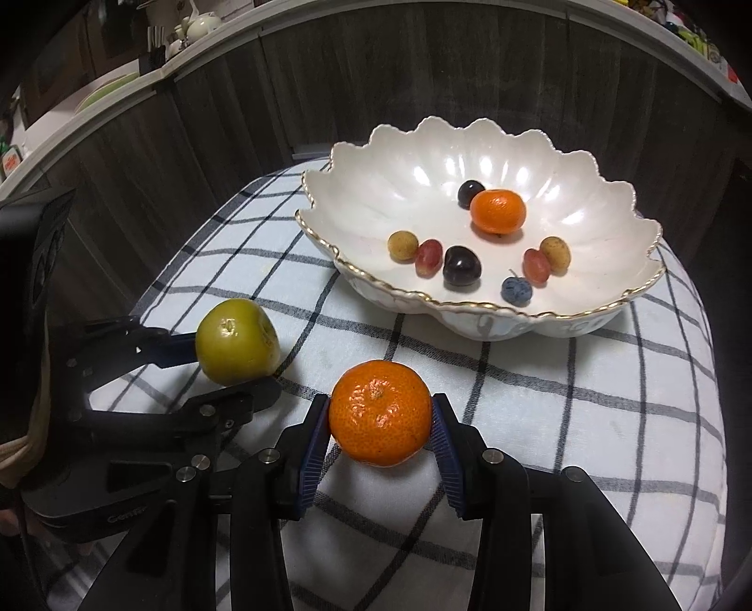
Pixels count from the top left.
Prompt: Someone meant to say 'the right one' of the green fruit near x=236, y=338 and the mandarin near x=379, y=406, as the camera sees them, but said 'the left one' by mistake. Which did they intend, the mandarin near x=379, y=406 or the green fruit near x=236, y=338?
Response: The mandarin

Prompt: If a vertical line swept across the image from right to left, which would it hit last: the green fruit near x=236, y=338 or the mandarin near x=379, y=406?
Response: The green fruit

